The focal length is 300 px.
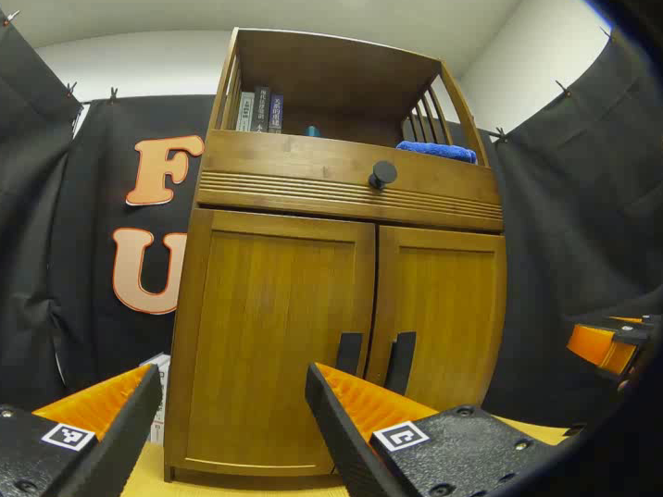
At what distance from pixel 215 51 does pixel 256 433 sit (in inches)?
90.09

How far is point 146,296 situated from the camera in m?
0.820

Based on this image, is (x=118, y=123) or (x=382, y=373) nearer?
(x=382, y=373)

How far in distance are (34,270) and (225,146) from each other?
863 millimetres

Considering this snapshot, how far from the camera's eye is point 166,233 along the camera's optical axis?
0.861 m

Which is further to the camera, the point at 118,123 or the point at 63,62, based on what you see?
the point at 63,62

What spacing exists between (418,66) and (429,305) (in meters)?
0.727

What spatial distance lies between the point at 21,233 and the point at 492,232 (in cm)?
128.5

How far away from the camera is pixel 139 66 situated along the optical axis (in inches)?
52.79

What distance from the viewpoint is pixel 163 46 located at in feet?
4.617

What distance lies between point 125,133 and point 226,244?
988 millimetres

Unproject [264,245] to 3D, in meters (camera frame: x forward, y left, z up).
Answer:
(0.415, 0.095, 0.004)

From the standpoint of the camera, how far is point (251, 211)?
42.5 cm

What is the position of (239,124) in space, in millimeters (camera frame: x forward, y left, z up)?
(634, 208, 342)

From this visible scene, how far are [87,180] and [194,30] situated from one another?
5.856ft

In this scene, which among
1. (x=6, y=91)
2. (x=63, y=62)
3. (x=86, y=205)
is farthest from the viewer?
(x=63, y=62)

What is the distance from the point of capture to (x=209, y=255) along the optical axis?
394 mm

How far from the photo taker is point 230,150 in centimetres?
43.1

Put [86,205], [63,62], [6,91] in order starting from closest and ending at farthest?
[6,91]
[86,205]
[63,62]

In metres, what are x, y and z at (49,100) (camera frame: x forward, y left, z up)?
(0.582, 0.992, 0.632)

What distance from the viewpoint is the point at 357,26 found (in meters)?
1.562

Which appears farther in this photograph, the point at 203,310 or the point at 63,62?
the point at 63,62

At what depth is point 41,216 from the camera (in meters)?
0.647
